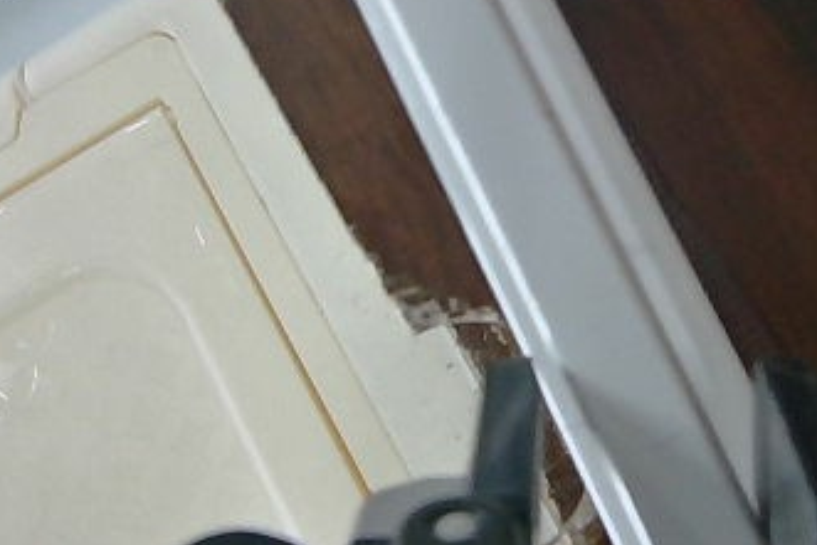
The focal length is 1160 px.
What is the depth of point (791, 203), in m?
0.187
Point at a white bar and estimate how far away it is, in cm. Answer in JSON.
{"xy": [586, 267], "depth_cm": 15.0}
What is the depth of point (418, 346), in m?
0.302
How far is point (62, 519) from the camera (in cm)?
31.0
